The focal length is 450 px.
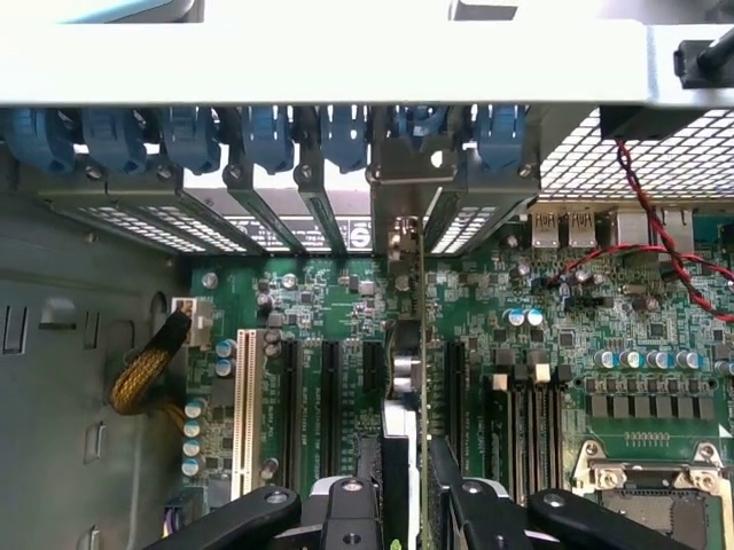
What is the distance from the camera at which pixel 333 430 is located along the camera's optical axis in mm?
224

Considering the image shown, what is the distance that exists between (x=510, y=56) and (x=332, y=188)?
62 millimetres

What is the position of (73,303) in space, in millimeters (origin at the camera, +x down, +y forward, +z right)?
(8, 156, -102)

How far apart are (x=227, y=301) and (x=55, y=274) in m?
0.093

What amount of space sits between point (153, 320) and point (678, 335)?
259mm

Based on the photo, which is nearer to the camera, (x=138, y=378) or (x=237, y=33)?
(x=237, y=33)

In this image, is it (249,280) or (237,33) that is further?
(249,280)

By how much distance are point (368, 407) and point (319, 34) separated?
0.586ft

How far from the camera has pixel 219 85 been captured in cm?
8.6

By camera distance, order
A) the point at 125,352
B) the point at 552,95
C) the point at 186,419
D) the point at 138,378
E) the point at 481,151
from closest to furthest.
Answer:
1. the point at 552,95
2. the point at 481,151
3. the point at 138,378
4. the point at 125,352
5. the point at 186,419

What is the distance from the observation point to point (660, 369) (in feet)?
0.736

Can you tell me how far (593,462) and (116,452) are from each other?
0.217 meters

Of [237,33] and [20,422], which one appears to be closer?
[237,33]

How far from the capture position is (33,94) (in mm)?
86

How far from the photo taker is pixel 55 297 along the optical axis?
147mm

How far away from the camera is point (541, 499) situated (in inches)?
4.06

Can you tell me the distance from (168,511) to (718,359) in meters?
0.275

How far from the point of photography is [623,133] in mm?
105

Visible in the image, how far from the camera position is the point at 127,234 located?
0.581 feet

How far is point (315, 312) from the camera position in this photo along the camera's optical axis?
9.13 inches

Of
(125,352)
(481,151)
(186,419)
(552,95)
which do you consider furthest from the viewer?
(186,419)

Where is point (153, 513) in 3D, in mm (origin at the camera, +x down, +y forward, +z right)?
(109, 209, -100)

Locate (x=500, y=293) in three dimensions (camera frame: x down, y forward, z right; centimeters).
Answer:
(0.7, 23.1, 6.9)
